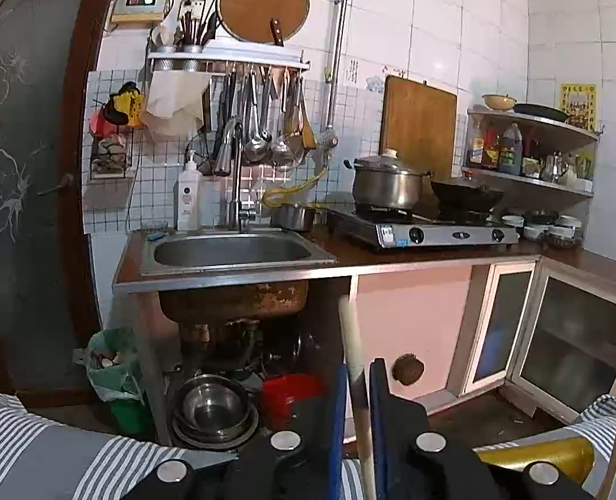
The distance from the camera to point (585,250) exceeds that to point (145,139) by 37 cm.
The actual distance between point (585,250) and point (263,128) is close to 173 cm.
Point (551,391) has a depth from the camera of 127 cm.
The straight-line distance between point (539,164) and point (167,176) is 173 cm.
From where the picture was taken, point (539,164) is about 157 cm away.
Measured from the camera, point (581,166) is 150 cm away.
